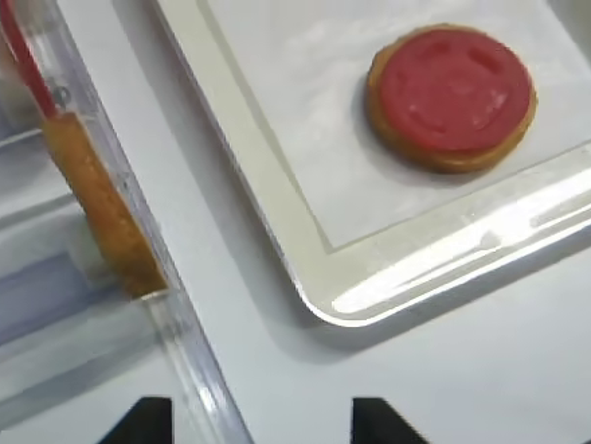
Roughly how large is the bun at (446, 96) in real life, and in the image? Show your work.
Physical size ~ 9.6 cm
Edges: (374, 61), (523, 135)
Size in pixels = sqrt((523 - 374)**2 + (135 - 61)**2) = 166 px
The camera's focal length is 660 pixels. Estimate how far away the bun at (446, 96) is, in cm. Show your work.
Depth = focal length * physical size / size in pixels = 660 * 9.6 / 166 = 38.2 cm
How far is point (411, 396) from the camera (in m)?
0.350
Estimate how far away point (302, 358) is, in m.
0.356
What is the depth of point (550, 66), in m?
0.420
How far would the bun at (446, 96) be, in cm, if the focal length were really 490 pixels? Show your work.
Depth = focal length * physical size / size in pixels = 490 * 9.6 / 166 = 28.3 cm
